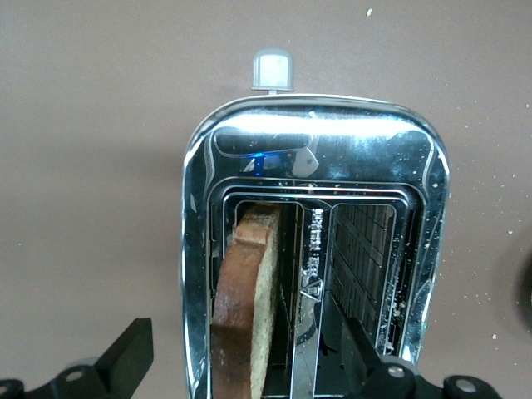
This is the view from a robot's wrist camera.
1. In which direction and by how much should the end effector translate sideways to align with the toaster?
Right by 5.5 centimeters.
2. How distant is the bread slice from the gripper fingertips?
Approx. 3.3 centimeters.
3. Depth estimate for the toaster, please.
Approx. 16.9 centimeters.
